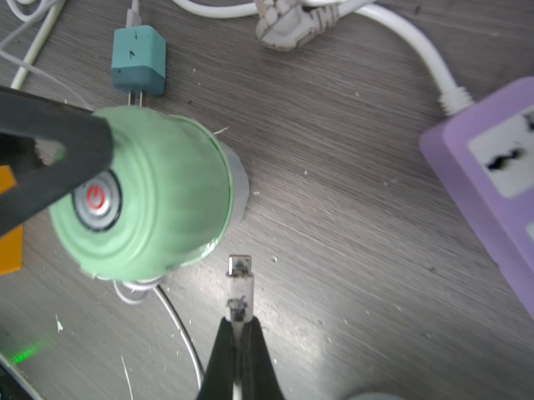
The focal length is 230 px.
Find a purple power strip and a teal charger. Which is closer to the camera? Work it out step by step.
Purple power strip: at (501, 154), depth ≈ 11.9 cm
Teal charger: at (138, 74), depth ≈ 19.1 cm
Compare the depths: 11.9 < 19.1
Answer: purple power strip
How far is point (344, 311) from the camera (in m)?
0.176
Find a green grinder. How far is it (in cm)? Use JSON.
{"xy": [143, 220], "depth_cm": 8.8}
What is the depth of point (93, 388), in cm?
26.7
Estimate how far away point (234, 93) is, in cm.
19.4
